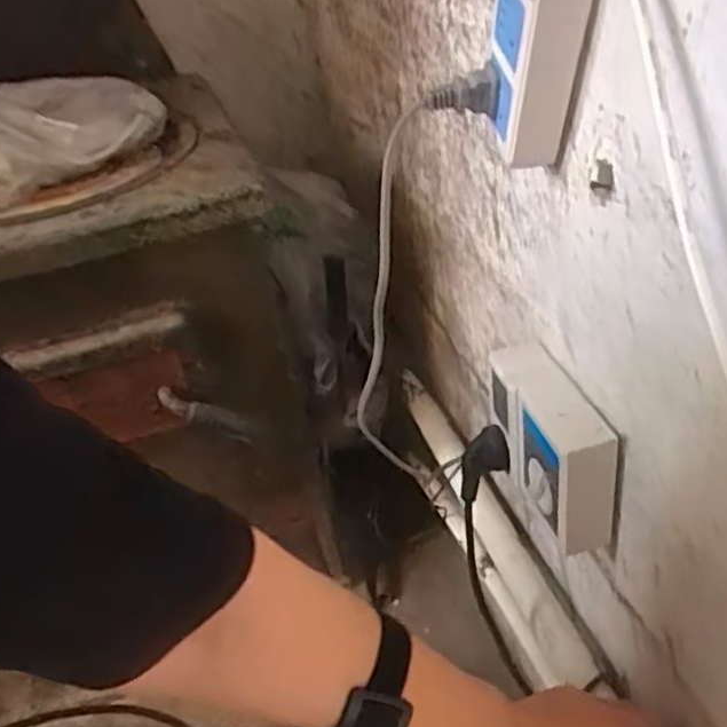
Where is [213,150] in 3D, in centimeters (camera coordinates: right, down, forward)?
(-12.1, -17.4, 69.4)

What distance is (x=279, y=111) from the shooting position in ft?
3.623

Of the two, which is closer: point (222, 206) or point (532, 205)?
point (532, 205)

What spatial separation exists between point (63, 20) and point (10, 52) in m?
0.064

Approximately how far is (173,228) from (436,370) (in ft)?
1.111

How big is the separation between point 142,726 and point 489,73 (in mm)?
742

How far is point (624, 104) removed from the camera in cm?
36.7

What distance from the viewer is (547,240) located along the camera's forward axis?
19.57 inches

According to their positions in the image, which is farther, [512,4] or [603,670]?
[603,670]

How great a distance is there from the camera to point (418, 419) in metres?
0.847

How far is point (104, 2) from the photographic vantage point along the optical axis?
0.888 meters

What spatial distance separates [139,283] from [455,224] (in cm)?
27.5

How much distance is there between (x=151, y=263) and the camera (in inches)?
27.70

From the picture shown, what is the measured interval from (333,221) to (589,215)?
54.8cm

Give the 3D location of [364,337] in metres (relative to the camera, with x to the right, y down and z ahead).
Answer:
(0.004, -0.029, 0.967)

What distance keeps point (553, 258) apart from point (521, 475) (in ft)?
0.490

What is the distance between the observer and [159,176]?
0.679 metres

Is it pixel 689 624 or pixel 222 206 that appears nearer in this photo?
pixel 689 624

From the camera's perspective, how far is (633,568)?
0.482 meters

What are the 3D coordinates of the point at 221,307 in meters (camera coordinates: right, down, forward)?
(-0.121, -0.046, 0.716)

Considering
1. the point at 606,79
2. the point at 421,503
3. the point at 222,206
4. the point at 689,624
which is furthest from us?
the point at 421,503

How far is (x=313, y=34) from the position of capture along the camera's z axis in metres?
1.062

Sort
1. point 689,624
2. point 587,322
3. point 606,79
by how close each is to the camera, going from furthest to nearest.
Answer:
point 587,322, point 689,624, point 606,79
